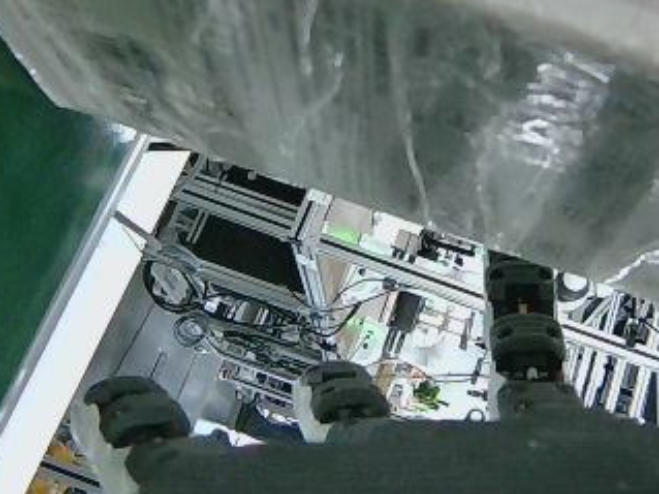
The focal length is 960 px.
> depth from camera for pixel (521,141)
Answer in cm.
The depth is 14.0 centimetres.
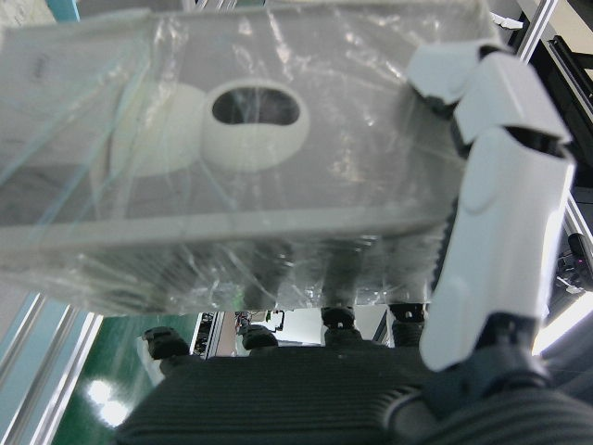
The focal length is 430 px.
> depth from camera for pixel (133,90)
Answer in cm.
The depth is 18.9 centimetres.
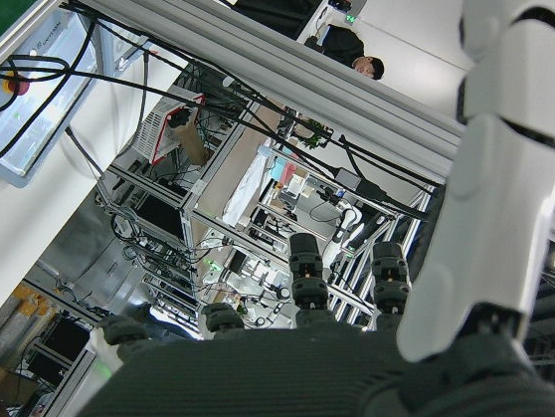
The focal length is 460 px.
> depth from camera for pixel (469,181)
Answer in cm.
The depth is 9.5 centimetres.
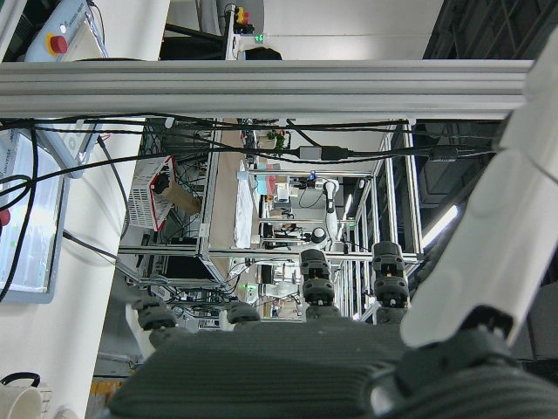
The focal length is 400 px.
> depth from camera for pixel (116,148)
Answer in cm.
The depth is 111.6 centimetres.
